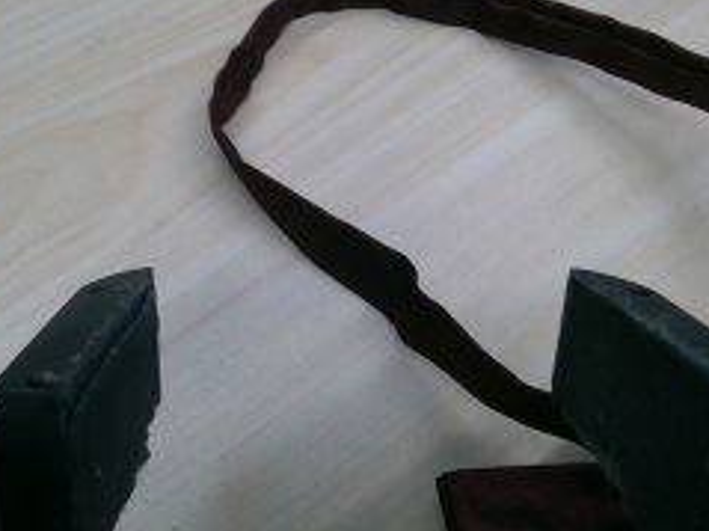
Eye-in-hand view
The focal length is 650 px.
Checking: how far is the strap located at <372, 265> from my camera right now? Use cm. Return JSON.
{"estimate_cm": 14.6}
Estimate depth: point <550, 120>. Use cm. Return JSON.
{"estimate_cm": 17.4}
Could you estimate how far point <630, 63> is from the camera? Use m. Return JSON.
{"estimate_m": 0.176}
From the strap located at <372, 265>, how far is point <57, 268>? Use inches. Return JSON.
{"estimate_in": 2.9}
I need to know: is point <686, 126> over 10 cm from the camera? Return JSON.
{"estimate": true}
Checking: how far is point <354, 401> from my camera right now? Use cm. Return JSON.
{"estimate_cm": 13.5}
